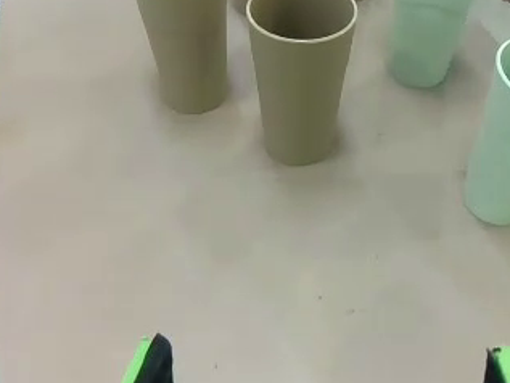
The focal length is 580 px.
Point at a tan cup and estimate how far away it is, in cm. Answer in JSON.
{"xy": [182, 12], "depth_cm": 47.2}
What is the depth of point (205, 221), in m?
0.508
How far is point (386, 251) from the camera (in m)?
0.489
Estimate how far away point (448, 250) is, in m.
0.489
